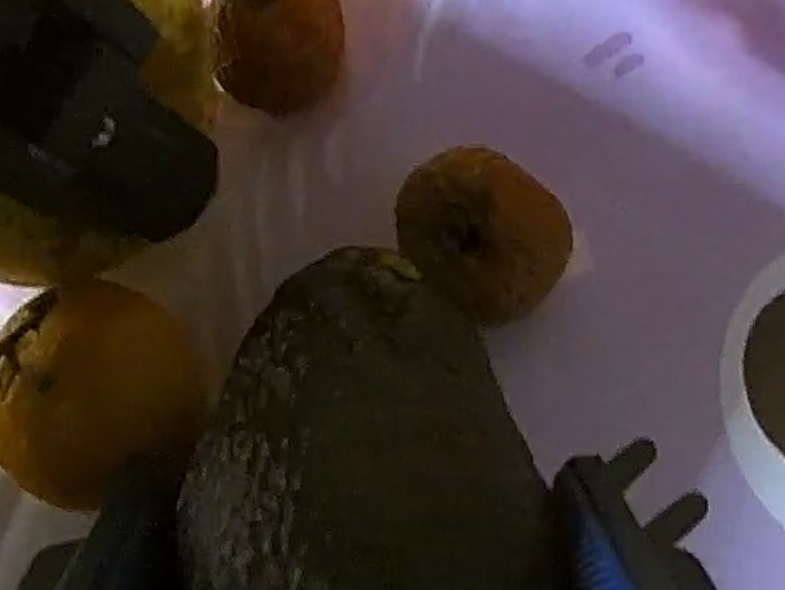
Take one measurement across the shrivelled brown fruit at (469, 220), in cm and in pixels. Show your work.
True span ≈ 3.3 cm
Edges: (410, 171), (552, 290)
Apparent span = √((552 - 410)² + (290 - 171)²) = 185 px
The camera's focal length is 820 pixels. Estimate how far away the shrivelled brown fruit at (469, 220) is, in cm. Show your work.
Depth = focal length × true span / apparent span = 820 × 3.3 / 185 = 14.6 cm
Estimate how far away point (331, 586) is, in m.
0.085
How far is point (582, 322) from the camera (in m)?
0.157
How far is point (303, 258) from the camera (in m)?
0.165
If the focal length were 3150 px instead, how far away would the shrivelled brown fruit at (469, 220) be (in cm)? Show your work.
Depth = focal length × true span / apparent span = 3150 × 3.3 / 185 = 56.2 cm
